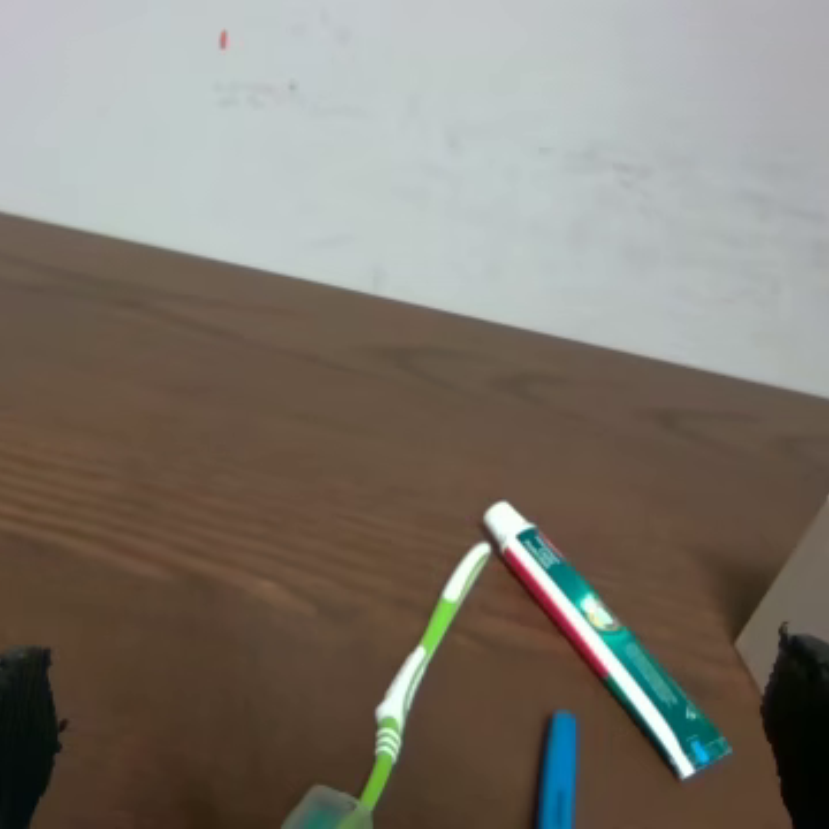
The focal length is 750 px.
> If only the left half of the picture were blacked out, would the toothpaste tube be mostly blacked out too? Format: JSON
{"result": "no"}
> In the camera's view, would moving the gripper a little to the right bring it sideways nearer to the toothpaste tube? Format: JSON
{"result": "yes"}
